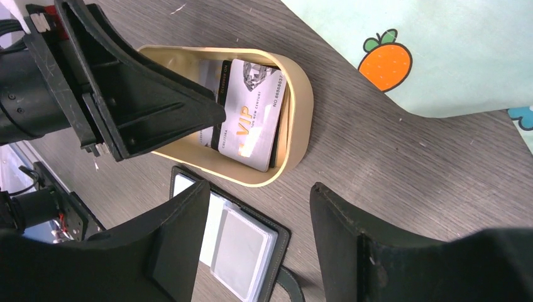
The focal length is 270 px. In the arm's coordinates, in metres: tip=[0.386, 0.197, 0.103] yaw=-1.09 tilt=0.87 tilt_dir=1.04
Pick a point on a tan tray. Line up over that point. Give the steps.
Tan tray: at (180, 59)
Where the gripper would land: (316, 160)
Offset right in the image ≈ -0.132 m
Offset up in the image ≈ 0.089 m
Image right, in the arm's axes = (cos(yaw), sin(yaw)) = (cos(-1.09), sin(-1.09)) = (0.462, -0.887)
Image up, in the arm's axes = (-sin(yaw), cos(yaw)) = (0.887, 0.462)
Move = offset right × image right + offset up × image up = -0.132 × (0.462, -0.887) + 0.089 × (0.887, 0.462) = (0.018, 0.158) m
Target = tip + move = (0.386, 0.197) + (0.018, 0.158) = (0.404, 0.355) m
Length of the move = √(0.018² + 0.158²) = 0.159 m
Lined up to begin with (within 0.02 m)? 0.159 ≥ 0.02, so no
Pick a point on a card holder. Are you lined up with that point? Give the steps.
Card holder: at (280, 275)
Where the gripper would land: (316, 160)
Offset right in the image ≈ -0.035 m
Offset up in the image ≈ -0.119 m
Image right, in the arm's axes = (cos(yaw), sin(yaw)) = (cos(-1.09), sin(-1.09)) = (0.462, -0.887)
Image up, in the arm's axes = (-sin(yaw), cos(yaw)) = (0.887, 0.462)
Move = offset right × image right + offset up × image up = -0.035 × (0.462, -0.887) + (-0.119) × (0.887, 0.462) = (-0.122, -0.024) m
Target = tip + move = (0.386, 0.197) + (-0.122, -0.024) = (0.264, 0.173) m
Length of the move = √((-0.122)² + (-0.024)²) = 0.124 m
Lined up (within 0.02 m)? 0.124 ≥ 0.02, so no
